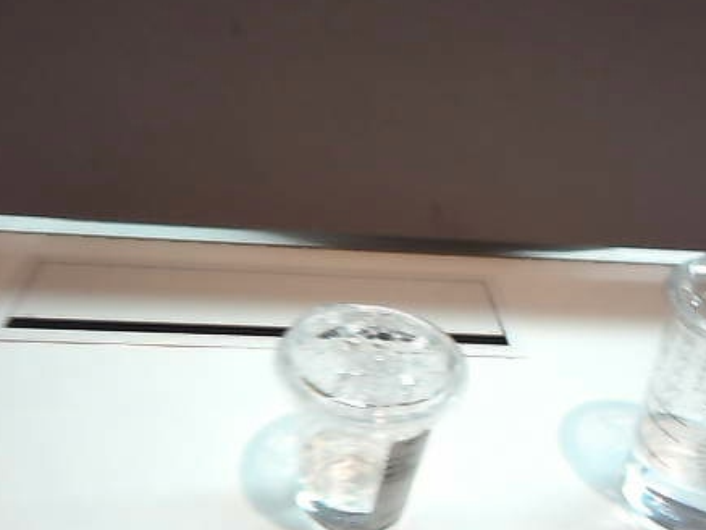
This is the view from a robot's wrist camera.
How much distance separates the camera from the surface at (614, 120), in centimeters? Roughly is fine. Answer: 62 centimeters
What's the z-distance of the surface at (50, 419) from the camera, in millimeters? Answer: 455 millimeters
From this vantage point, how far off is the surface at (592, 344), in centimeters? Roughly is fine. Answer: 58 centimeters
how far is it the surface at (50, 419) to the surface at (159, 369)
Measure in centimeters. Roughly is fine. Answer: 8 centimeters
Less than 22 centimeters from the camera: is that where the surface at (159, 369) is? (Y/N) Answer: N
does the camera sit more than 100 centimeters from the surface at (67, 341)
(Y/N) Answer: N
